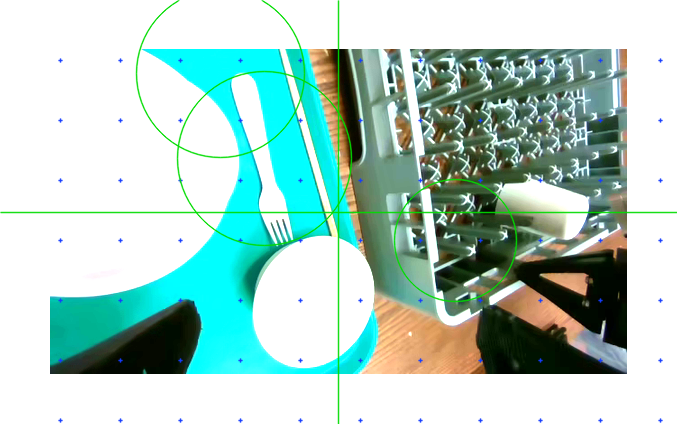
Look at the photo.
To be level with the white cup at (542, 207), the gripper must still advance 10.0 inches.
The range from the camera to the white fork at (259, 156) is 10.7 inches.
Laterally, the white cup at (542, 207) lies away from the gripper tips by 9.8 inches right.
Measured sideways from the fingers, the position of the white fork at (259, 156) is 2.9 inches left.
